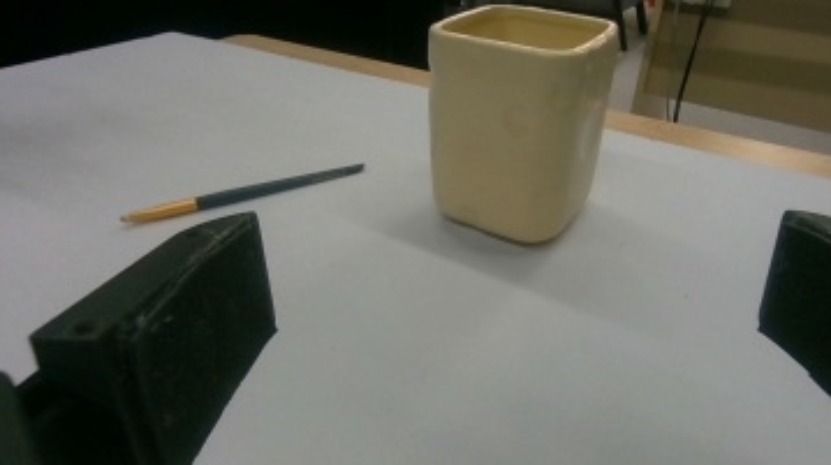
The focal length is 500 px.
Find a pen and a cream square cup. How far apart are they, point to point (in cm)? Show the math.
Pen: at (190, 204), depth ≈ 30.6 cm
Cream square cup: at (524, 61), depth ≈ 22.7 cm
Difference in the image plane ≈ 20.5 cm
Depth difference = 30.6 − 22.7 = 7.9 cm
Straight-line distance = √(difference in the image plane² + depth difference²) = √(20.5² + 7.9²) = 22.0 cm
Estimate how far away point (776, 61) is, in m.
1.305
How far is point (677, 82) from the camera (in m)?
1.456
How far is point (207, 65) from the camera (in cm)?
53.8
